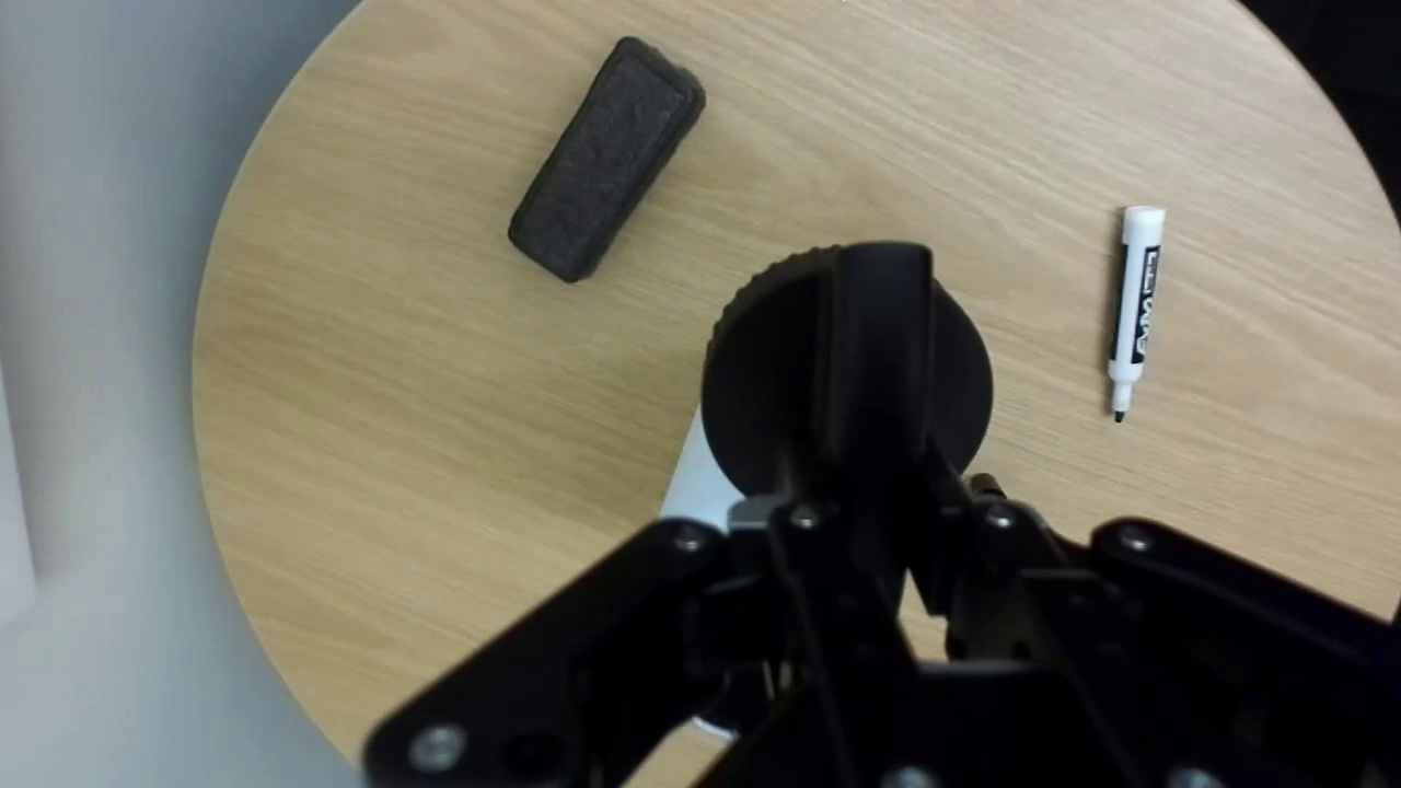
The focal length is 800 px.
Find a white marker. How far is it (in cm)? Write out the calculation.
Pixel: (1135, 296)
Edges: (1119, 420), (1145, 206)
Apparent size = sqrt((1145 - 1119)**2 + (420 - 206)**2) = 216 px
Actual size ~ 11.9 cm
Depth = focal length * actual size / apparent size = 800 * 11.9 / 216 = 44.1 cm
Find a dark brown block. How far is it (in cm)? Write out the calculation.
Pixel: (608, 159)
Edges: (538, 263), (670, 61)
Apparent size = sqrt((670 - 538)**2 + (263 - 61)**2) = 241 px
Actual size ~ 12.5 cm
Depth = focal length * actual size / apparent size = 800 * 12.5 / 241 = 41.5 cm
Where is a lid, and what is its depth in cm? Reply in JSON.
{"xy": [755, 382], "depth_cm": 18.4}
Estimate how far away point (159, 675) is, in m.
0.598
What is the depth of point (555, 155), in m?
0.418
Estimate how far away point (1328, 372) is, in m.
0.438
